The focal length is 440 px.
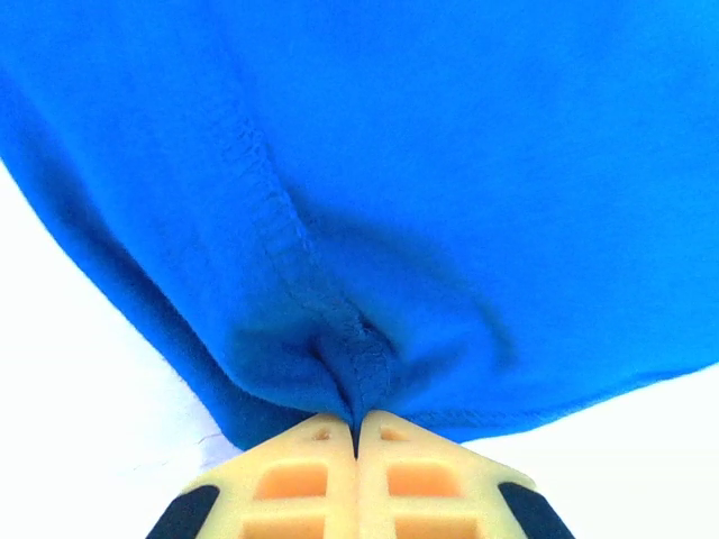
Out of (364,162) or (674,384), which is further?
(674,384)

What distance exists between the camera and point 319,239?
9.5 centimetres

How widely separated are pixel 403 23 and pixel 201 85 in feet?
0.137

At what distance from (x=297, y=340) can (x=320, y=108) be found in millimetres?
50

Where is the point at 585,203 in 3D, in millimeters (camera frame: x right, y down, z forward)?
(52, -15, 98)

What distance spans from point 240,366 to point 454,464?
48mm

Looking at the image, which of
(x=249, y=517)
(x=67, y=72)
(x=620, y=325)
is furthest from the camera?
(x=620, y=325)

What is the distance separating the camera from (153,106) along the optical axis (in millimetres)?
88

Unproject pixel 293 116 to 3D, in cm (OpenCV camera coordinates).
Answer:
(-1.2, -3.1, 8.8)

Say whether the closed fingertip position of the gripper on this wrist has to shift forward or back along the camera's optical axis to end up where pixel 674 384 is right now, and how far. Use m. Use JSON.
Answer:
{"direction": "forward", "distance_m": 0.026}

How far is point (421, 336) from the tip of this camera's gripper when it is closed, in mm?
26

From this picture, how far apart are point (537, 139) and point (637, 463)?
9.3 cm

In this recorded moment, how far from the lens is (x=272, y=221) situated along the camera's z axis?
91 millimetres

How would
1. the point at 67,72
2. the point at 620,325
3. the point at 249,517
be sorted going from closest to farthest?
1. the point at 249,517
2. the point at 67,72
3. the point at 620,325

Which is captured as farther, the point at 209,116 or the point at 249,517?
the point at 209,116

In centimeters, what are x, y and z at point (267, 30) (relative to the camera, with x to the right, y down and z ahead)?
(-1.6, -4.6, 8.5)

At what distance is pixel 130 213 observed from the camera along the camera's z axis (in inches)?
3.57

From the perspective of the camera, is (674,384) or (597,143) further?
(674,384)

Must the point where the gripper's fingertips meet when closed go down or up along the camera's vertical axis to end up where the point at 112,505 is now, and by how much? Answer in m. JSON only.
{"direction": "down", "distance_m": 0.021}

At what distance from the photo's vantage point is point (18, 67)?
0.084 metres

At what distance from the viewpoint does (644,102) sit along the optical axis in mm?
95

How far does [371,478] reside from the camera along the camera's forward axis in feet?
0.212

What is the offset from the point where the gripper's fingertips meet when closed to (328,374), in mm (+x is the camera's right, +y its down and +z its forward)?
(-6, -12, 7)

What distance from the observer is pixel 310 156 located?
0.090 meters

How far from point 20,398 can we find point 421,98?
11.1cm

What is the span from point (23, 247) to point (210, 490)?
0.073 meters

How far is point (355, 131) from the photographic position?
0.090m
